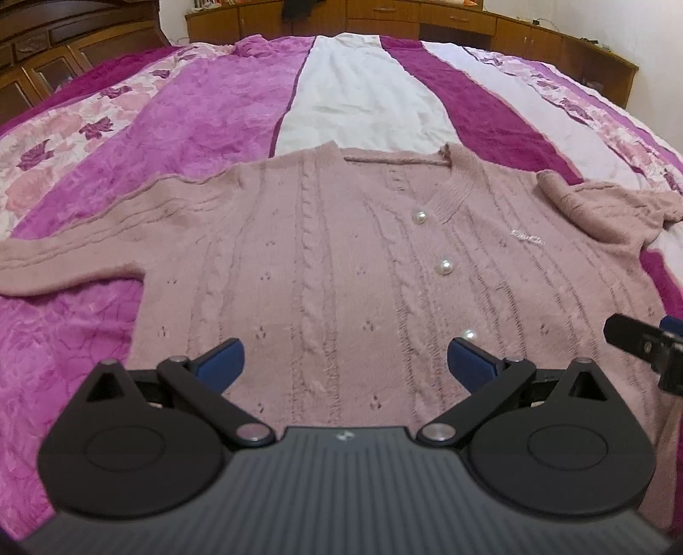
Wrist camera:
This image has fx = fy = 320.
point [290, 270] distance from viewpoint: 10 inches.
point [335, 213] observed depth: 12 inches.
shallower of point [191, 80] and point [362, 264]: Point [362, 264].
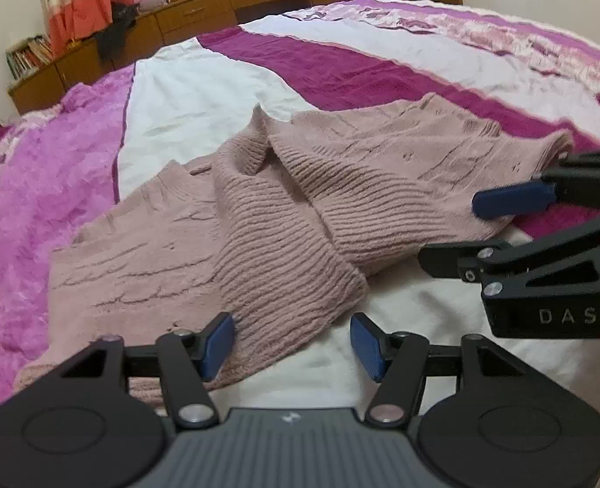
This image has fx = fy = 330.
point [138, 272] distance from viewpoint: 8 inches.
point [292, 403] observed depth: 5 inches.
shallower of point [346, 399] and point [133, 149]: Point [346, 399].
